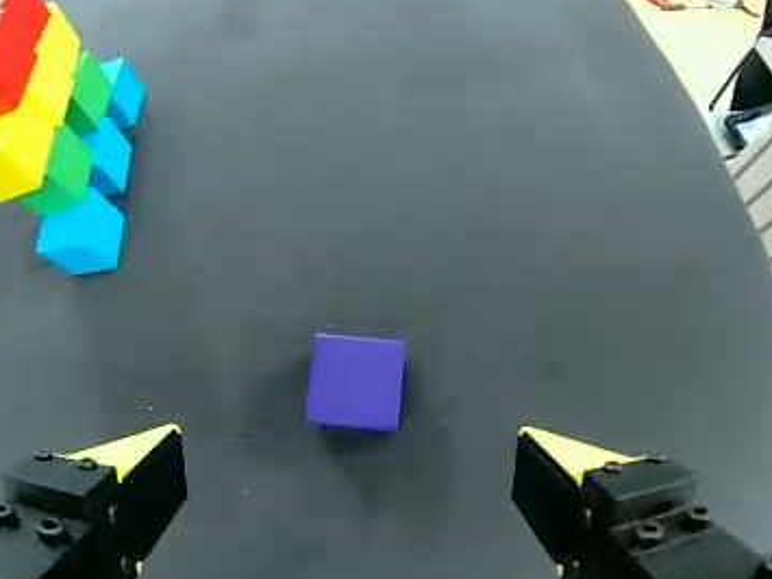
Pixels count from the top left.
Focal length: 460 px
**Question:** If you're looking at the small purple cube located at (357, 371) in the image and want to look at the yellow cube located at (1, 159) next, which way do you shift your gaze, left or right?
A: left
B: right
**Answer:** A

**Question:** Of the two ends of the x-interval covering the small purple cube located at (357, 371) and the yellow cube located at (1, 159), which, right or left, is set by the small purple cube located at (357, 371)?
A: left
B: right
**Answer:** B

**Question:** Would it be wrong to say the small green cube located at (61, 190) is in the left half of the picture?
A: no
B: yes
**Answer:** A

